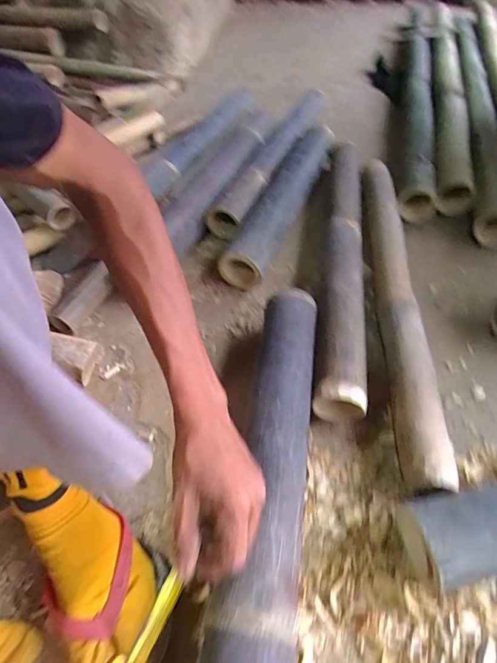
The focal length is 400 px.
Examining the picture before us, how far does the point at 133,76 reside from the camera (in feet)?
4.42

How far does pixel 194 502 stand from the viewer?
1.008ft

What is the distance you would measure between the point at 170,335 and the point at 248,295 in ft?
1.18

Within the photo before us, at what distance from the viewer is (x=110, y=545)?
1.296 ft

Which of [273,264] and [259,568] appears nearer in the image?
[259,568]

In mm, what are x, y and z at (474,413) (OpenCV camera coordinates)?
(294, 107, 523)

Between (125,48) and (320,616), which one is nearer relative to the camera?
(320,616)

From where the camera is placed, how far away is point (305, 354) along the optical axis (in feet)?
1.68

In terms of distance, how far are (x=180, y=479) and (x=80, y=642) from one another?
19.5 centimetres

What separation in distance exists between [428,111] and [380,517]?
1.19 meters

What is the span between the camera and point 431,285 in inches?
25.39

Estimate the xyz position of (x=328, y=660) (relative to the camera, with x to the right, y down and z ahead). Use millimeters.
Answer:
(75, 309, 378)

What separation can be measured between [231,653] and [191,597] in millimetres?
120

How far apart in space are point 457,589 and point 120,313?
0.57m

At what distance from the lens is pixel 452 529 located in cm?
36.7

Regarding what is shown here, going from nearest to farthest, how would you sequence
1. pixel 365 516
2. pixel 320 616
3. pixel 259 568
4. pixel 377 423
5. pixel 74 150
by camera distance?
pixel 74 150, pixel 259 568, pixel 320 616, pixel 365 516, pixel 377 423

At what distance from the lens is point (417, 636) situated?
375 millimetres

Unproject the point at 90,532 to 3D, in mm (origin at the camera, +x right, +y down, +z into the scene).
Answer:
(-154, 196, 392)

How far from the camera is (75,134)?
0.29 m

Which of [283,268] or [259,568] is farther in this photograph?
[283,268]

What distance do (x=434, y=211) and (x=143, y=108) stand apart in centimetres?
85.8

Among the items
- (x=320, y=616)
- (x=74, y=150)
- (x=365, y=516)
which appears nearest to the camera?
(x=74, y=150)

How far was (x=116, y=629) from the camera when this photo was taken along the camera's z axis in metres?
0.37
